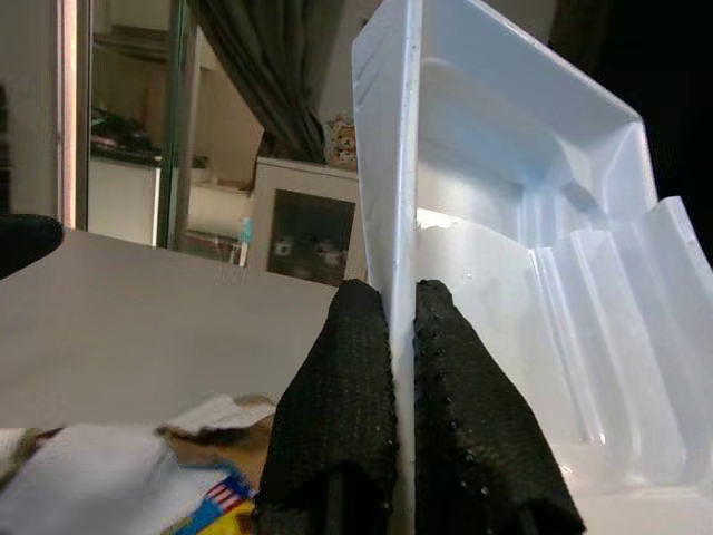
A string stretched from the spot at pixel (606, 392) to the spot at pixel (481, 42) would measure 4.8 inches.
Of the two, the spot at pixel (543, 356) and the spot at pixel (499, 208), the farther is the spot at pixel (499, 208).
The estimated distance from the spot at pixel (499, 208) to the spot at pixel (562, 417) is 3.0 inches.
Looking through the camera, the spot at pixel (481, 42) is about 5.9 inches away.
Looking through the camera, the spot at pixel (562, 417) is about 5.6 inches away.
Along the camera's viewing axis, the spot at pixel (631, 346) is 6.0 inches out.
